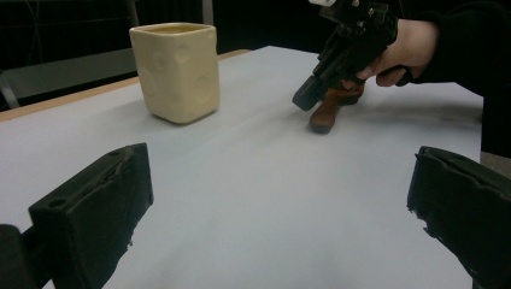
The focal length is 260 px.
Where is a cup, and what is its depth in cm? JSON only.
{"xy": [176, 69], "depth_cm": 29.2}
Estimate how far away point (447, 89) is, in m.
0.464
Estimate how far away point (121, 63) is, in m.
1.689
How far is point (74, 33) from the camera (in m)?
1.470
